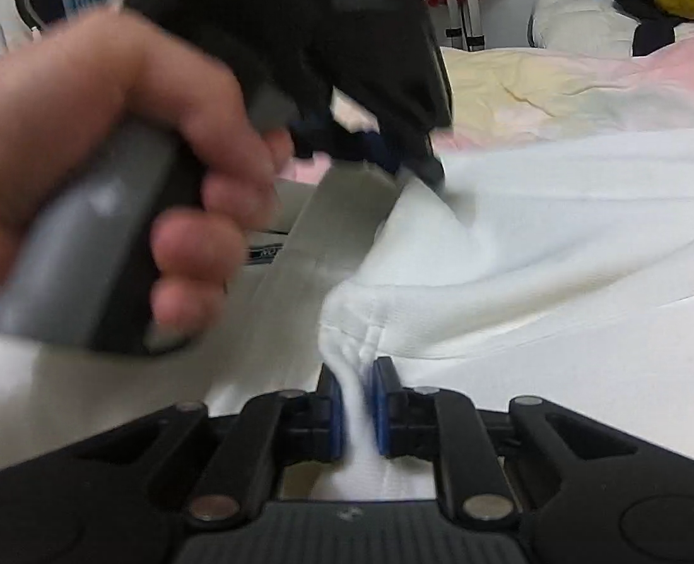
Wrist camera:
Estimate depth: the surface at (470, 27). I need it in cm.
122.3
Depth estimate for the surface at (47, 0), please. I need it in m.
1.282
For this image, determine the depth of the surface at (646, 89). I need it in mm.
399
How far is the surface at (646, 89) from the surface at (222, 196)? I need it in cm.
48.0
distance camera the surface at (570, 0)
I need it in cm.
102.2
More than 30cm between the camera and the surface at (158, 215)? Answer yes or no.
no
